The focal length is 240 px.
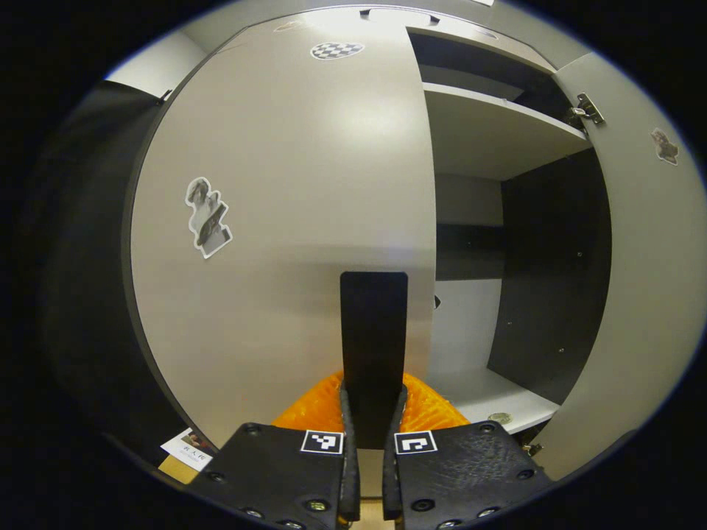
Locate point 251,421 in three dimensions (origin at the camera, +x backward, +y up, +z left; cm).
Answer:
(-14.9, -15.4, 9.4)

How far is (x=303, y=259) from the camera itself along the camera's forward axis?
0.134 metres

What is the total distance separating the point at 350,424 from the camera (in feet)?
0.253

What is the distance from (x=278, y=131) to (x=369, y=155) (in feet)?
0.218

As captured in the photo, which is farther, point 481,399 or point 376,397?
point 481,399

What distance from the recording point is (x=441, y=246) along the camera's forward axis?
42.8 centimetres

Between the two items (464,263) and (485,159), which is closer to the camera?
(485,159)

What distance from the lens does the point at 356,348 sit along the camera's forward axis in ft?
0.343

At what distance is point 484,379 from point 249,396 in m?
0.463

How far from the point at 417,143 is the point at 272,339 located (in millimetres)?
170

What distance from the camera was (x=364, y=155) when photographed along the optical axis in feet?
0.425

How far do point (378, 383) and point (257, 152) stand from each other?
6.73 inches

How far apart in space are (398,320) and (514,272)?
400 mm

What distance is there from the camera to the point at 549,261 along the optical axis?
10.71 inches

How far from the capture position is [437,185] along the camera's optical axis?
1.358 ft

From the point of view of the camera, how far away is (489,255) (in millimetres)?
421

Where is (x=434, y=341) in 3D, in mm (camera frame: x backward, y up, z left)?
(-450, -185, -169)

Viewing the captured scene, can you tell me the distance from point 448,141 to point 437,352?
453 mm

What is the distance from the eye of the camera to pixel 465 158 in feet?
1.012

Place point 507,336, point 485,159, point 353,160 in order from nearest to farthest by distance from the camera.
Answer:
point 353,160
point 485,159
point 507,336

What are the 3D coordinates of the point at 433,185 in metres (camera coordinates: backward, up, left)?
(-0.129, 0.055, -0.047)

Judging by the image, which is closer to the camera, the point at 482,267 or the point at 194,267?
the point at 194,267

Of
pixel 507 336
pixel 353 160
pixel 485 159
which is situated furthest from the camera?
pixel 507 336
